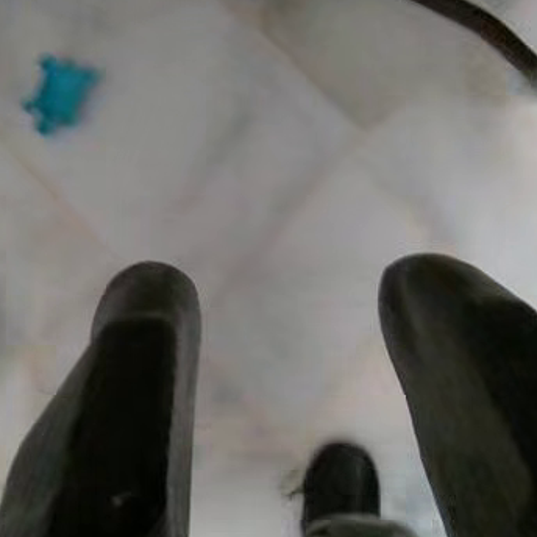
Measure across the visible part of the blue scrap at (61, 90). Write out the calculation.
True span: about 9.4 cm
Endpoints: (43, 135), (73, 62)
Span in pixels = sqrt((73 - 43)^2 + (135 - 62)^2) = 79 px
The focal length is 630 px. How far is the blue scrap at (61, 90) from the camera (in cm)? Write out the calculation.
Distance = focal length * true span / span in pixels = 630 * 9.4 / 79 = 75.0 cm
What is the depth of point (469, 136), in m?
0.655
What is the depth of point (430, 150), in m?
0.659
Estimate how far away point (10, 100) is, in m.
0.759
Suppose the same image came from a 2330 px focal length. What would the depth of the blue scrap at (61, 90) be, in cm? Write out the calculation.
Distance = focal length * true span / span in pixels = 2330 * 9.4 / 79 = 277.2 cm
